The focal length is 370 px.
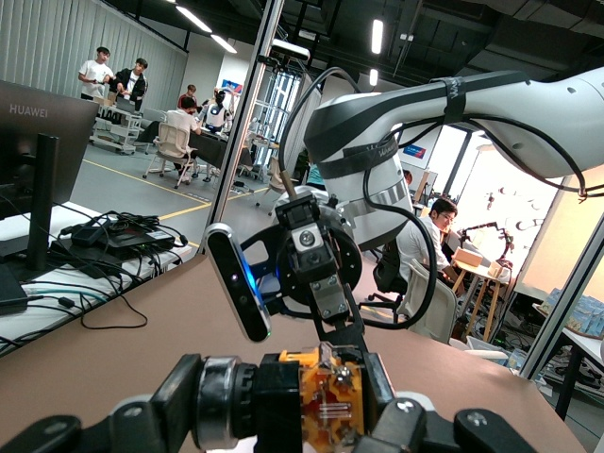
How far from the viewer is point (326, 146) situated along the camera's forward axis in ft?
1.424

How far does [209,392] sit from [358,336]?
0.763ft

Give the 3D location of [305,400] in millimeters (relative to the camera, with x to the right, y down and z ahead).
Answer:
(0, 63, 134)

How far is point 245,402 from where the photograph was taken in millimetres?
137

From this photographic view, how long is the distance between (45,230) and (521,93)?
3.378ft

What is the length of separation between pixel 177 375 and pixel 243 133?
1.181 meters

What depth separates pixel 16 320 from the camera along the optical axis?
72.2 cm

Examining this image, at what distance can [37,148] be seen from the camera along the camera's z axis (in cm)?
85.7

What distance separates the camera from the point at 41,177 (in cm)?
86.7

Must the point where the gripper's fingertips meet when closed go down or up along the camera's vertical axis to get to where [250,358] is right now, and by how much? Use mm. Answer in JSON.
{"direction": "down", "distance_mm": 238}

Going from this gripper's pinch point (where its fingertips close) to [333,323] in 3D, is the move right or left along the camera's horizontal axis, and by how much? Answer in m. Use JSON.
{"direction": "right", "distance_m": 0.037}

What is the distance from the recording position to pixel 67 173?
1.077 m

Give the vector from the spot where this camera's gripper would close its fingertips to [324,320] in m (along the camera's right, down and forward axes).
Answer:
(0.028, 0.022, 0.180)

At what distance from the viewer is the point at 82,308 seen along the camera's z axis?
2.634 feet

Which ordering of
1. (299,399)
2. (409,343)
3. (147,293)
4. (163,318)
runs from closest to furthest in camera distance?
1. (299,399)
2. (163,318)
3. (147,293)
4. (409,343)

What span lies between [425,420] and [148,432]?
78 millimetres

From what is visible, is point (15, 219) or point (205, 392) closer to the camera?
point (205, 392)

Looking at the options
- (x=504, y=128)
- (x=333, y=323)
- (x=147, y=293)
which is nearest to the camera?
(x=333, y=323)

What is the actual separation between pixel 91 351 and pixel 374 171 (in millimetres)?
647

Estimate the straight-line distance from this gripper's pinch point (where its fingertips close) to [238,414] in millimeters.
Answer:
32

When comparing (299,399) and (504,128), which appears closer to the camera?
(299,399)

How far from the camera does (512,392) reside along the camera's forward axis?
112.3cm

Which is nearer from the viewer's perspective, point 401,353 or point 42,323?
point 42,323

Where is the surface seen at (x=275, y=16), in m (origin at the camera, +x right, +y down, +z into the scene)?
(-0.094, -0.667, 1.133)

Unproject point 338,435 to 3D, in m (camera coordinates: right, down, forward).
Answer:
(0.012, 0.073, 0.130)

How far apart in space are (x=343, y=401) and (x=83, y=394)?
0.649m

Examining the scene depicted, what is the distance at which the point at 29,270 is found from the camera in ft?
2.959
